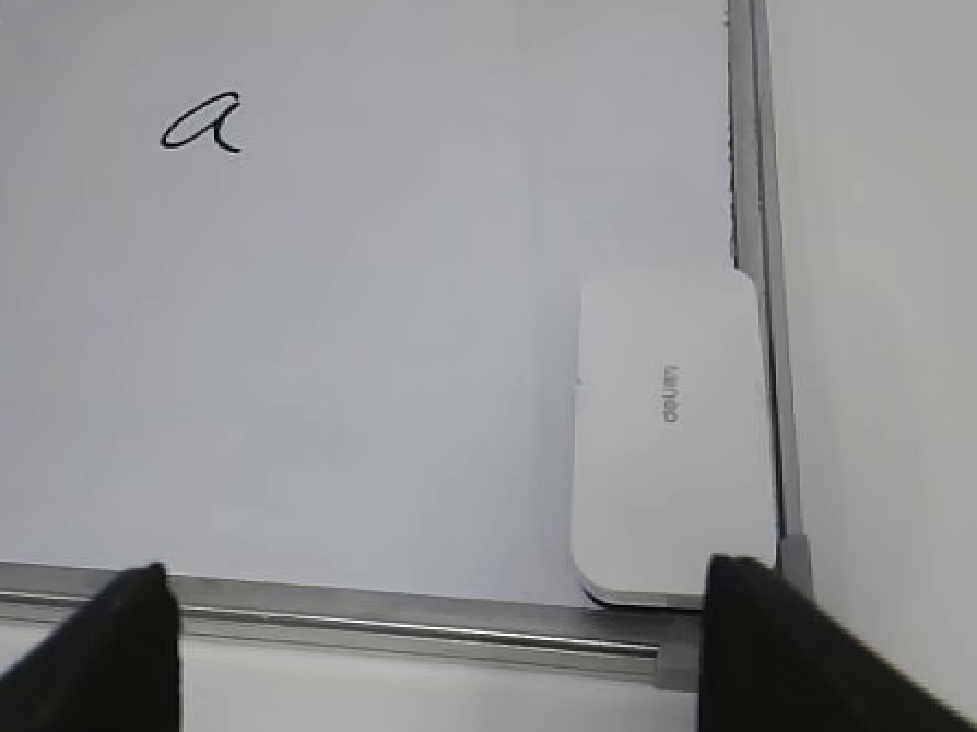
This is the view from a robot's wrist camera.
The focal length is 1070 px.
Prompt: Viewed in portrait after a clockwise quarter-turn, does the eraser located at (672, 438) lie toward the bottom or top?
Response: bottom

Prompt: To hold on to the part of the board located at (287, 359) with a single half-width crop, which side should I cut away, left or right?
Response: right

